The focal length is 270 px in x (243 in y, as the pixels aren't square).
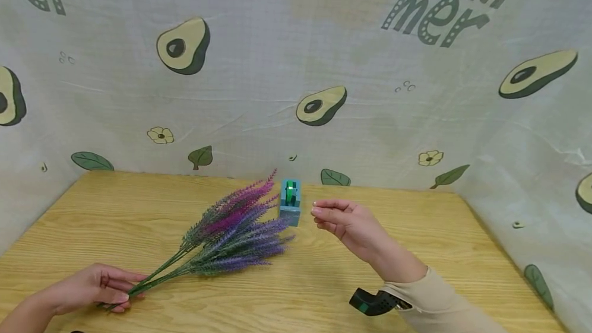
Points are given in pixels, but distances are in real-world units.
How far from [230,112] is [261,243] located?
0.985ft

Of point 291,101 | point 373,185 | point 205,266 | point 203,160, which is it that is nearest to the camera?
point 205,266

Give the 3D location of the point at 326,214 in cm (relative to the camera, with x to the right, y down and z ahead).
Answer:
(4.2, 7.4, 37.5)

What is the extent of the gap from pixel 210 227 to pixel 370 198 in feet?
1.426

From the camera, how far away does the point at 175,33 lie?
0.450 m

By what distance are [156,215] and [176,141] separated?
0.630 ft

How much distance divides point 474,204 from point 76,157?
3.242 feet

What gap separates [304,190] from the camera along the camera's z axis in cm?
70.8

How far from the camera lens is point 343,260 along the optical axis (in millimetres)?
534

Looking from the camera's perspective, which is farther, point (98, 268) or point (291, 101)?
point (291, 101)

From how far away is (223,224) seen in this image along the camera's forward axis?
438 mm

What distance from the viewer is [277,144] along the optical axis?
63.5cm

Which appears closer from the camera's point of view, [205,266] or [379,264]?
[379,264]

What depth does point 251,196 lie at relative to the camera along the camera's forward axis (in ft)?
1.508

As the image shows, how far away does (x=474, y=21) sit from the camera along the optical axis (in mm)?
468

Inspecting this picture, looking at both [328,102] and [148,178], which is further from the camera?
[148,178]

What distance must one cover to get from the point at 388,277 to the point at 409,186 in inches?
17.72

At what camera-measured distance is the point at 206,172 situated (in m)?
0.699

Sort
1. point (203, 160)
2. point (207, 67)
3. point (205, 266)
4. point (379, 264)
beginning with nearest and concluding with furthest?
point (379, 264) < point (205, 266) < point (207, 67) < point (203, 160)

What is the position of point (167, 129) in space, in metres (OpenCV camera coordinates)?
(-0.287, -0.091, 0.594)

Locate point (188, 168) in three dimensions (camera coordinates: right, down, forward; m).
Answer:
(-0.281, 0.007, 0.691)

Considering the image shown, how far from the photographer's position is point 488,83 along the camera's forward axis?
0.541m

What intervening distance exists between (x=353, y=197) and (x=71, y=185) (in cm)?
70.2
